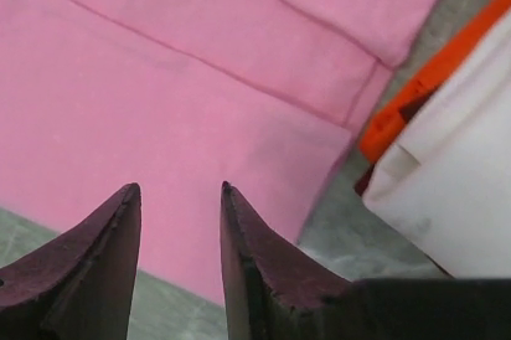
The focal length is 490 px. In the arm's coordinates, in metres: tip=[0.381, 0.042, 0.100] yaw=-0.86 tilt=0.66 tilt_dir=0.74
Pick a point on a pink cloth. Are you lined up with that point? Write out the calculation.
Pink cloth: pixel (3, 30)
Spot straight below the gripper: (192, 136)
Offset right in the picture ≈ -0.087 m
Offset up in the picture ≈ 0.050 m
Picture right, in the arm's axes = (cos(yaw), sin(yaw)) = (cos(-0.86), sin(-0.86)) = (0.652, -0.758)
Picture up, in the arm's axes = (-sin(yaw), cos(yaw)) = (0.758, 0.652)
Move = offset right × picture right + offset up × picture up = -0.087 × (0.652, -0.758) + 0.050 × (0.758, 0.652) = (-0.019, 0.099) m
New position = tip + move = (0.381, 0.042) + (-0.019, 0.099) = (0.362, 0.141) m
Length of the move = √((-0.019)² + 0.099²) = 0.101 m
Lined up (within 0.02 m)? 0.101 ≥ 0.02, so no
